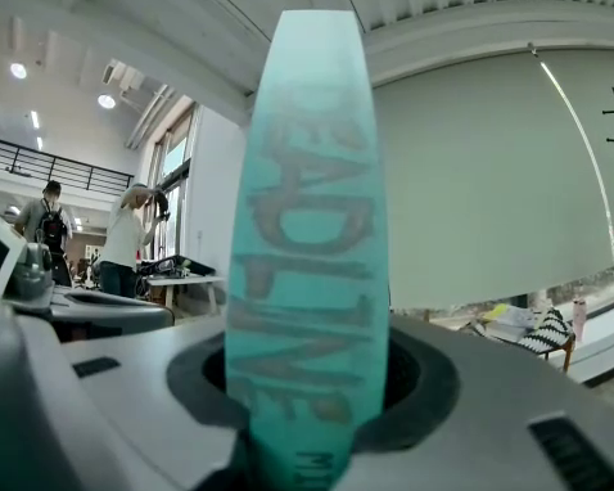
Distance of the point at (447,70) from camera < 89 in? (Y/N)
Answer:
Y.
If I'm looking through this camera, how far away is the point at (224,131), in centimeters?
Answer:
Approximately 213.7 cm.
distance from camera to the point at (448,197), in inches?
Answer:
I'd estimate 43.1 in.
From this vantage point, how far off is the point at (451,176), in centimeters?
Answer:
Around 107.3 cm.
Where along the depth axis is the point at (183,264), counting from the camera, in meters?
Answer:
The camera is 1.742 m from the point at (183,264).
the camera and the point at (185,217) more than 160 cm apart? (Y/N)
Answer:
Y.
